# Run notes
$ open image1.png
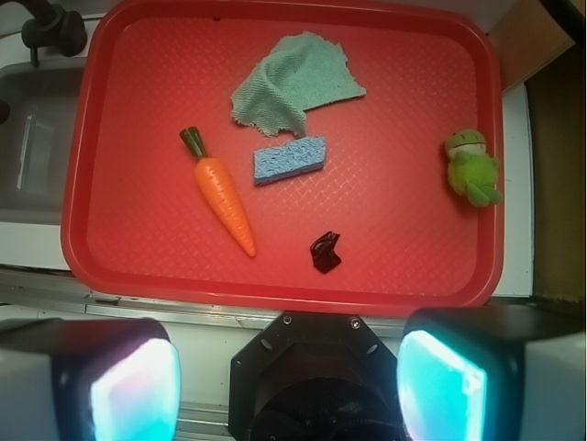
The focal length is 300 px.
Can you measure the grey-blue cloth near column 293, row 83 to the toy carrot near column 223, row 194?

Looks like 13.0 cm.

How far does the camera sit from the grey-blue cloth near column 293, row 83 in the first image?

Roughly 29.3 cm from the viewpoint.

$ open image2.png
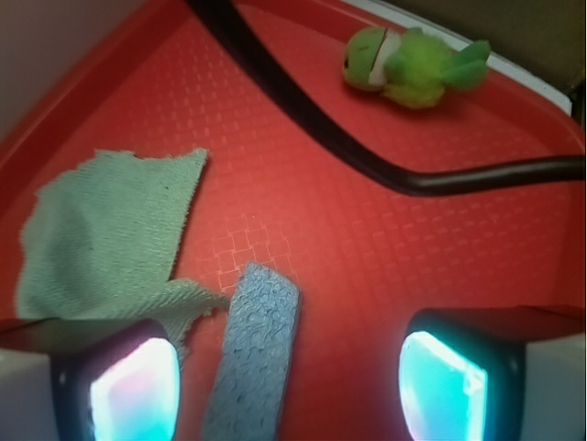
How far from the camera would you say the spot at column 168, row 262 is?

14.0 cm.

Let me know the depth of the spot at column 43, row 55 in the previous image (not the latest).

30.6 cm, roughly.

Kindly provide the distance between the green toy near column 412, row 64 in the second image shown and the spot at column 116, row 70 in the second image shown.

16.8 cm or so.

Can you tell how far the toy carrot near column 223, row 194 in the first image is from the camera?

Roughly 27.3 cm from the viewpoint.

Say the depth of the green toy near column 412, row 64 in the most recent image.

14.8 cm or so.

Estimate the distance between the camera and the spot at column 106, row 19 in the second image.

I'd estimate 17.1 cm.

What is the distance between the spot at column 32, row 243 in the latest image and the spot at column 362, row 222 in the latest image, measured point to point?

Estimated: 15.6 cm.

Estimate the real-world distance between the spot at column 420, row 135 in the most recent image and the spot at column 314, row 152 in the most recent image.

Somewhere around 6.3 cm.

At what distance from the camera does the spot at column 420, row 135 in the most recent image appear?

Depth: 17.0 cm.

